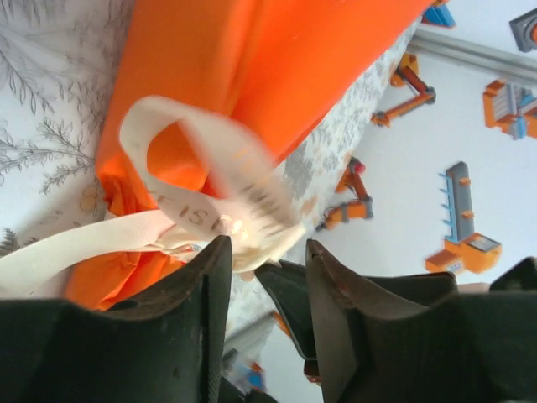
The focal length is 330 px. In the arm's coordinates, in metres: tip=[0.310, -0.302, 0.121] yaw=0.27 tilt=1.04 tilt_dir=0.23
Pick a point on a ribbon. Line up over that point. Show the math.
Ribbon: at (238, 166)
Where the gripper would land: (208, 213)
Gap right in the image ≈ 0.018 m
Gap up in the image ≈ 0.020 m
Image right, in the arm's axes = (cos(yaw), sin(yaw)) = (cos(0.27), sin(0.27)) = (0.964, 0.267)
Image up, in the arm's axes = (-sin(yaw), cos(yaw)) = (-0.267, 0.964)
Move = gap right * image right + gap up * image up = 0.018 * (0.964, 0.267) + 0.020 * (-0.267, 0.964) = (0.012, 0.024) m
Goal = tip + move = (0.310, -0.302) + (0.012, 0.024) = (0.322, -0.278) m
Length of the move = sqrt(0.012^2 + 0.024^2) = 0.027 m
Already lined up (within 0.02 m)? 0.027 >= 0.02, so no
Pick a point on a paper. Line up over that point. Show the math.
Paper: at (277, 76)
Where the gripper would land: (208, 213)
Gap right in the image ≈ 0.089 m
Gap up in the image ≈ 0.023 m
Image right, in the arm's axes = (cos(yaw), sin(yaw)) = (cos(0.27), sin(0.27)) = (0.964, 0.267)
Image up, in the arm's axes = (-sin(yaw), cos(yaw)) = (-0.267, 0.964)
Move = gap right * image right + gap up * image up = 0.089 * (0.964, 0.267) + 0.023 * (-0.267, 0.964) = (0.080, 0.046) m
Goal = tip + move = (0.310, -0.302) + (0.080, 0.046) = (0.390, -0.256) m
Length of the move = sqrt(0.080^2 + 0.046^2) = 0.092 m
Already lined up (within 0.02 m)? 0.092 >= 0.02, so no
